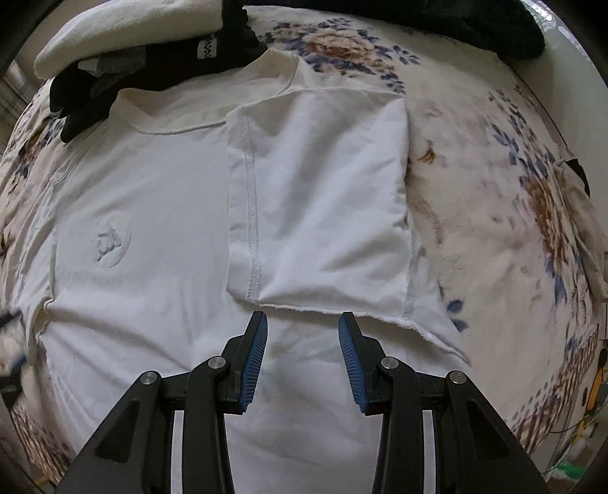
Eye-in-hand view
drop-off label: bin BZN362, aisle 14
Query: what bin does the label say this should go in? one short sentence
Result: it should go in bin BZN362.
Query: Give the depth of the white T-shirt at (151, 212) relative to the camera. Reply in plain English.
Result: By my estimate, the white T-shirt at (151, 212) is 0.141 m from the camera.
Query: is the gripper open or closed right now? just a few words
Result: it's open
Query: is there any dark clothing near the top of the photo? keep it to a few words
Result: yes, there is
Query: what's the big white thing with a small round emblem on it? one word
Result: shirt
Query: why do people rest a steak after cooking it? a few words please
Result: so it keeps its juices
